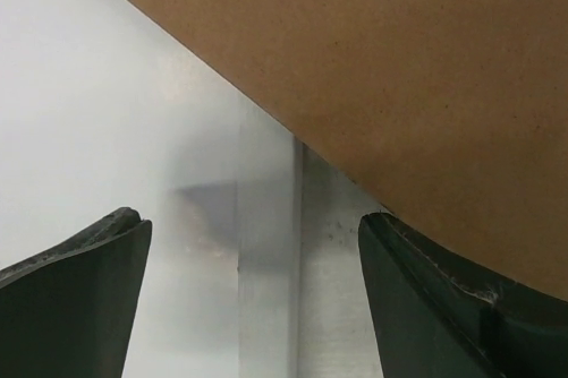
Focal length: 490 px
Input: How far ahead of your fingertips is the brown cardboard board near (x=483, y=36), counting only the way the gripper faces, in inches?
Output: 1.5
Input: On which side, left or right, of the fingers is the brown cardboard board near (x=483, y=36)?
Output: right
